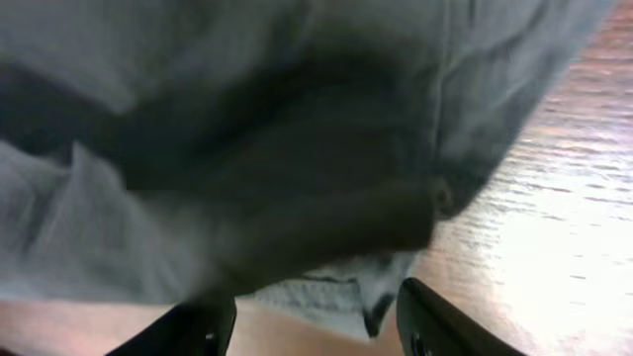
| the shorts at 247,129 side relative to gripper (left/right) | left |
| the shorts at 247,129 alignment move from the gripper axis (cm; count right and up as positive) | (-2.1, 4.3) |
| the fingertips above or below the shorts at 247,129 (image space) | below |
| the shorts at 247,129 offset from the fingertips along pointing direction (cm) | 2.7 |
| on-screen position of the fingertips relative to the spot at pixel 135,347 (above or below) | above |
